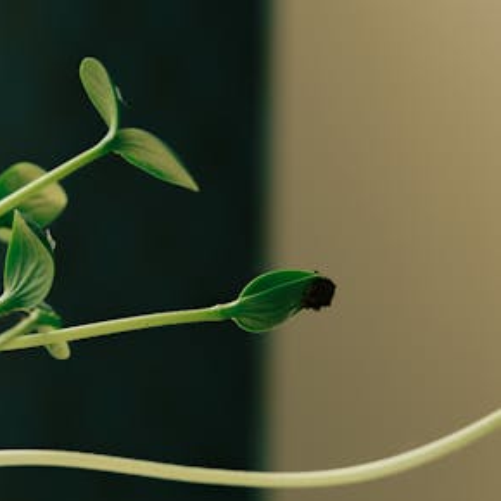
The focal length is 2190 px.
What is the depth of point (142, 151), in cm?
46.9
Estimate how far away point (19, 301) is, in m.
0.45
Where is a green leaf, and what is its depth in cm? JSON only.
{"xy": [280, 298], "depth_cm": 46.2}
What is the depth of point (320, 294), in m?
0.46
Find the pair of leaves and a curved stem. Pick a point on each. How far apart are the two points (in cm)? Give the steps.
Pair of leaves: at (132, 137), depth ≈ 47.0 cm
Curved stem: at (170, 467), depth ≈ 42.3 cm
Gap in the image plane ≈ 6.7 cm
Depth gap = 47.0 - 42.3 = 4.7 cm
Straight-line distance = sqrt(gap in the image plane^2 + depth gap^2) = sqrt(6.7^2 + 4.7^2) = 8.2 cm
